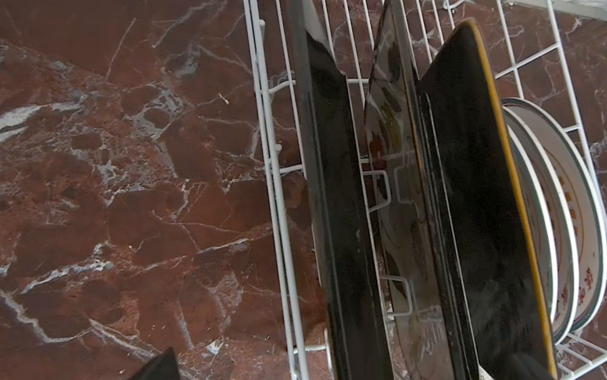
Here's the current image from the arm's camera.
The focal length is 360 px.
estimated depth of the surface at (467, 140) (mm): 193
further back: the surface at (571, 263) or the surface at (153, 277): surface at (153, 277)
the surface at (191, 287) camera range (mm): 314
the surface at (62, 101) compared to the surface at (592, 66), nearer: surface at (62, 101)
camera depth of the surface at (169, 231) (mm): 315
